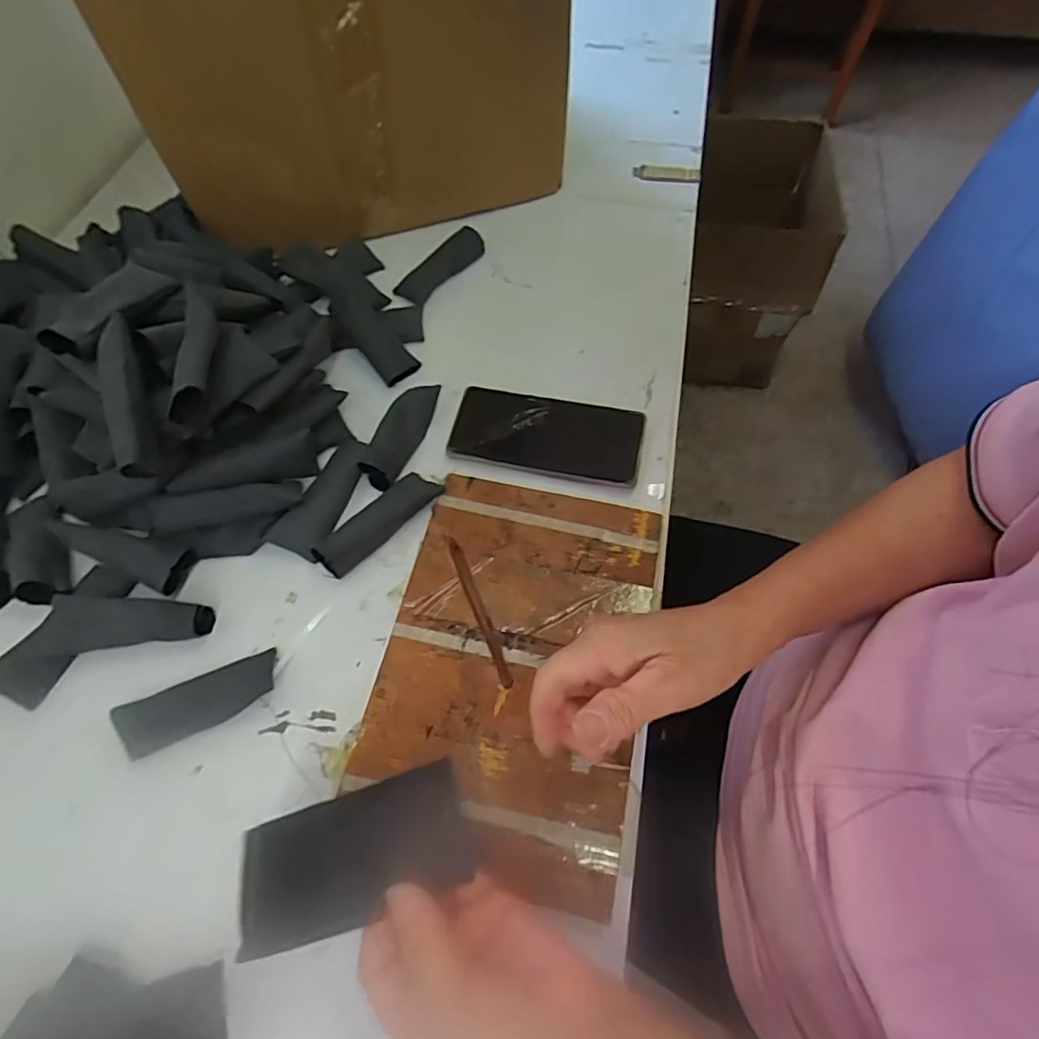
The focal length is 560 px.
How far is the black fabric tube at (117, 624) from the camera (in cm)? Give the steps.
Edge pixels: (43, 624), (213, 624)
Actual size ≈ 12.1 cm
Apparent size = 213 - 43 = 170 px
Depth = focal length · actual size / apparent size = 560 · 12.1 / 170 = 39.9 cm
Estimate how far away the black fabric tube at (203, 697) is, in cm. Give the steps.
Edge pixels: (118, 737), (273, 677)
Actual size ≈ 11.3 cm
Apparent size = √((273 - 118)² + (737 - 677)²) = 166 px
Depth = focal length · actual size / apparent size = 560 · 11.3 / 166 = 38.1 cm
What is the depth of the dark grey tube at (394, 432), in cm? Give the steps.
Edge pixels: (437, 385), (375, 488)
Actual size ≈ 9.9 cm
Apparent size = √((437 - 375)² + (488 - 385)²) = 120 px
Depth = focal length · actual size / apparent size = 560 · 9.9 / 120 = 46.2 cm
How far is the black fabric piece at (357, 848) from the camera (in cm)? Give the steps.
Edge pixels: (239, 905), (468, 822)
Actual size ≈ 11.2 cm
Apparent size = √((468 - 239)² + (905 - 822)²) = 244 px
Depth = focal length · actual size / apparent size = 560 · 11.2 / 244 = 25.7 cm
